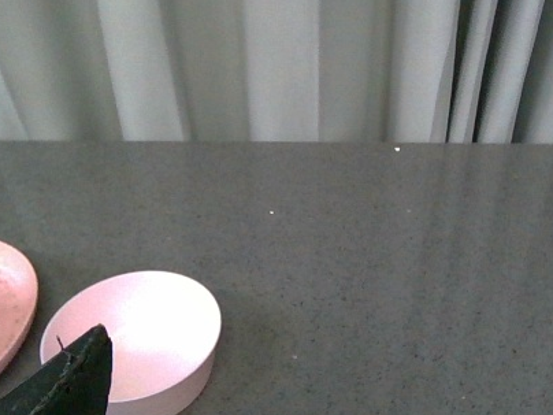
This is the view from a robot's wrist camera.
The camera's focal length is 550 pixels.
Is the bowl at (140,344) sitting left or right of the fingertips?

Left.

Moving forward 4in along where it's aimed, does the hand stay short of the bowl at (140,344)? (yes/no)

Yes.

